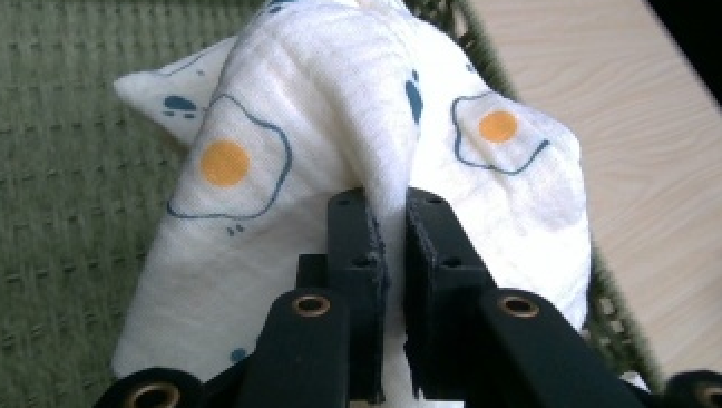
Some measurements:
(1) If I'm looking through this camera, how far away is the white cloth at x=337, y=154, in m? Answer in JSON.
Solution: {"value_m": 0.111}
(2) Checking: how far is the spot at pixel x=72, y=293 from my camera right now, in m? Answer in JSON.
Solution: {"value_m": 0.219}
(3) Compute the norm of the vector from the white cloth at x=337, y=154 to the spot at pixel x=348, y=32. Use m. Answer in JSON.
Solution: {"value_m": 0.030}
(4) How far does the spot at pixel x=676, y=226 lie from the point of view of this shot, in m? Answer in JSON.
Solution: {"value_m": 0.460}
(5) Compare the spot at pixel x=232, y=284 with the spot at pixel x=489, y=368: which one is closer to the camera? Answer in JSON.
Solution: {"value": "spot at pixel x=489, y=368"}
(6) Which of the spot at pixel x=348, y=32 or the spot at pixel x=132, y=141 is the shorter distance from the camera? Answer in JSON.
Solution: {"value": "spot at pixel x=348, y=32"}
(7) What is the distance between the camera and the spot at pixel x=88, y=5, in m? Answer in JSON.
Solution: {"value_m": 0.281}
